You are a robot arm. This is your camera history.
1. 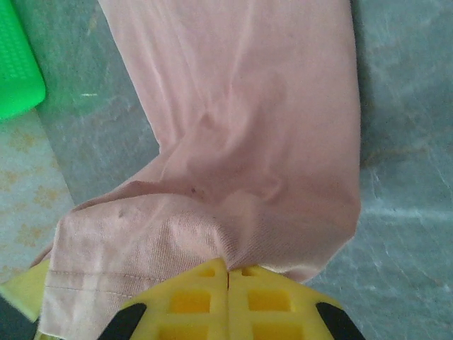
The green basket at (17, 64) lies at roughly 44.6 centimetres from the camera.
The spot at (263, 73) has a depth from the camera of 17.3 centimetres.
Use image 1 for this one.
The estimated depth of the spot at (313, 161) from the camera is 15.5 centimetres.
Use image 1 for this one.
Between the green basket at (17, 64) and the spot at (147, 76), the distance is 33.6 centimetres.
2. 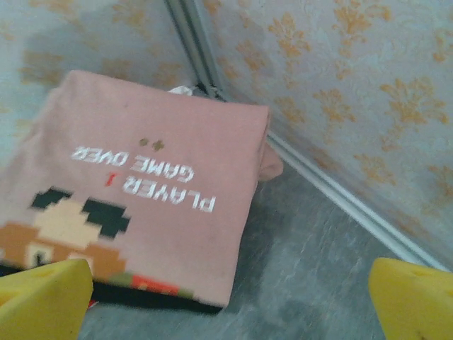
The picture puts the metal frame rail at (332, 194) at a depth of 36.7 centimetres.
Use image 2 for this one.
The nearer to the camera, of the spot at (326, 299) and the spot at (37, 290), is the spot at (37, 290).
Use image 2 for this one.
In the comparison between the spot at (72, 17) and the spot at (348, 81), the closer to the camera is the spot at (348, 81).
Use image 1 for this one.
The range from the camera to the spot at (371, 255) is 17.7 centimetres.
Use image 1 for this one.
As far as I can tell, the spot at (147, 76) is 25.9 centimetres from the camera.
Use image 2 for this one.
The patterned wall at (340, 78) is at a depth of 27.3 centimetres.
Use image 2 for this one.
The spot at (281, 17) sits 28.0 centimetres from the camera.
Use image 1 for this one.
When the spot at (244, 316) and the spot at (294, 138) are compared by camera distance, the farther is the spot at (294, 138).
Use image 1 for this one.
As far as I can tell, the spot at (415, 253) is 15.8 centimetres from the camera.
